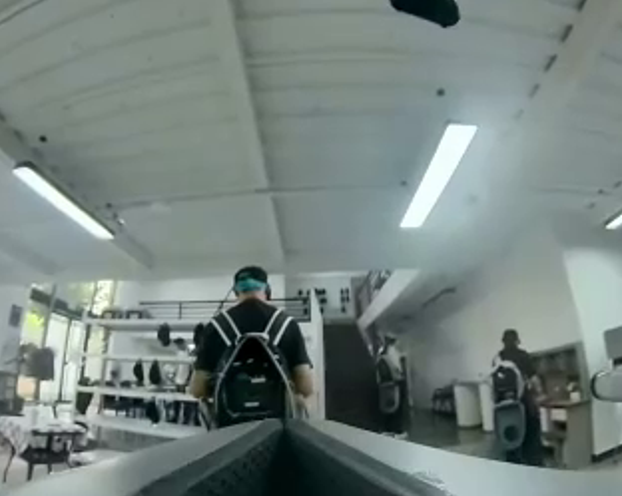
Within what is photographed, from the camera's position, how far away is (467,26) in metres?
1.46

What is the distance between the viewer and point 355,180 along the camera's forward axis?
2.75 m

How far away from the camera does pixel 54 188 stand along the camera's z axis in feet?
6.03

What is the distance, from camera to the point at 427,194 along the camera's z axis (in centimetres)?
224.8

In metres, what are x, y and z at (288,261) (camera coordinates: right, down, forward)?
(-0.316, 0.193, 4.188)

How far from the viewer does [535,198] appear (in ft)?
10.02

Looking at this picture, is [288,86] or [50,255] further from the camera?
[50,255]

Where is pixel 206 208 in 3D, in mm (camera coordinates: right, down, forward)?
(-1060, -420, 2958)

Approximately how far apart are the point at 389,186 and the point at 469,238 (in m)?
1.84

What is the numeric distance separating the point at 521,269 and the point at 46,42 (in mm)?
5241

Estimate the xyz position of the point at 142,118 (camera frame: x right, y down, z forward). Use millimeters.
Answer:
(-1165, -944, 1867)

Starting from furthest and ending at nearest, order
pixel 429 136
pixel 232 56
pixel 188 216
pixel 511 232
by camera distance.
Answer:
1. pixel 511 232
2. pixel 188 216
3. pixel 429 136
4. pixel 232 56

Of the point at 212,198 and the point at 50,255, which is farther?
the point at 50,255

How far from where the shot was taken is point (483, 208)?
3.26 metres

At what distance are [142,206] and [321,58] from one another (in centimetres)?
215.9

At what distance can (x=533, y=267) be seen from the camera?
3517mm

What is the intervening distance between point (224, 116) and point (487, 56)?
1760mm

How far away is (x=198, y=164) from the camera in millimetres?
2378

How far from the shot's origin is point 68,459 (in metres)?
2.05

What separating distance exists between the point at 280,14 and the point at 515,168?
2.46 metres

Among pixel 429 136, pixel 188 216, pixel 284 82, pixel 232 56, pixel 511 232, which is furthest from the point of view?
pixel 511 232

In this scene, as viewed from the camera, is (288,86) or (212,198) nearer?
(288,86)

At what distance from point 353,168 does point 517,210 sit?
2.20 m
